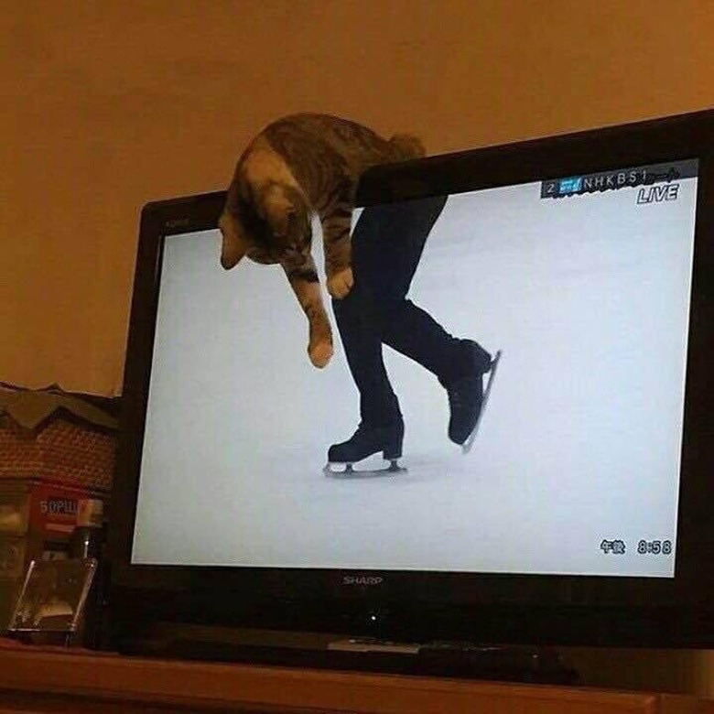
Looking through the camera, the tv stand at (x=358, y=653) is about 2.23 m away.
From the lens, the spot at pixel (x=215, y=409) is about 2.54 m away.
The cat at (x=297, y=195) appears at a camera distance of 2.48 m.
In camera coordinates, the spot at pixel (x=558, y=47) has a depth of 2.73 m.
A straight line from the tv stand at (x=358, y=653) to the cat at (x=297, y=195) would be 0.61 m long.
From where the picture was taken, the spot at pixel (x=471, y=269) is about 2.38 m away.
